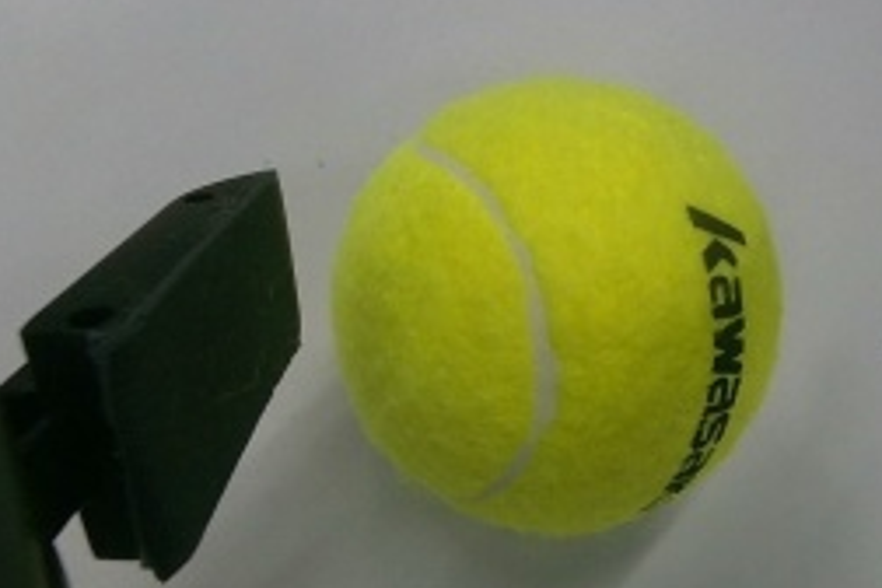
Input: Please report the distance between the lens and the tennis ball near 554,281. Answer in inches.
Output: approximately 3.4 in
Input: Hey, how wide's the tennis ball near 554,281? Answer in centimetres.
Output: approximately 5.9 cm
